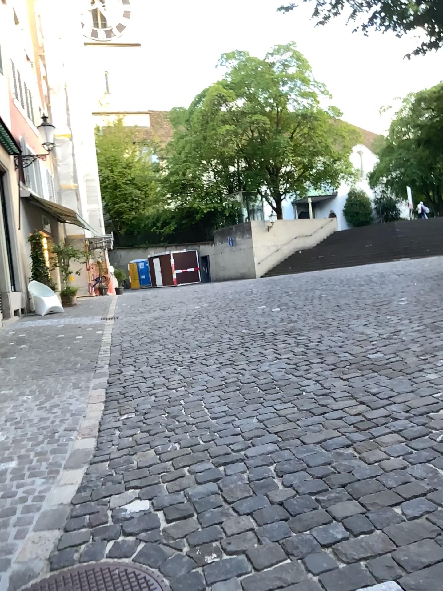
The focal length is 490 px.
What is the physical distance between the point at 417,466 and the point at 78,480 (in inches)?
74.3

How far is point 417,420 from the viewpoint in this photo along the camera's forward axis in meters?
3.04

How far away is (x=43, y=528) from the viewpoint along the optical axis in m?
2.42

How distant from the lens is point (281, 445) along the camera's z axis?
2.95 meters

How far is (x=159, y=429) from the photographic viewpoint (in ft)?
11.6

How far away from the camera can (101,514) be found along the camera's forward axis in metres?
2.48

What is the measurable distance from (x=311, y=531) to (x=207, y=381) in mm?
2617

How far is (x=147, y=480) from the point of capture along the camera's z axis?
2770 millimetres

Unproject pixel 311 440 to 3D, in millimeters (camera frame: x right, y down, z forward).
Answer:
(545, 909, 2957)

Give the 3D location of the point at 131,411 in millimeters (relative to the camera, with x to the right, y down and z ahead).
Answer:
(-731, 1000, 4055)

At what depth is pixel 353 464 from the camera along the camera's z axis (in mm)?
2609

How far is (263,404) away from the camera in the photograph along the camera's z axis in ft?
12.4

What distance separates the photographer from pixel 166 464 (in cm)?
294

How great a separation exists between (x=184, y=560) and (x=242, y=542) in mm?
251

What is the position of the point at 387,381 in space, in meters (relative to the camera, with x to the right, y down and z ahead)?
(1.31, 0.72, 3.86)
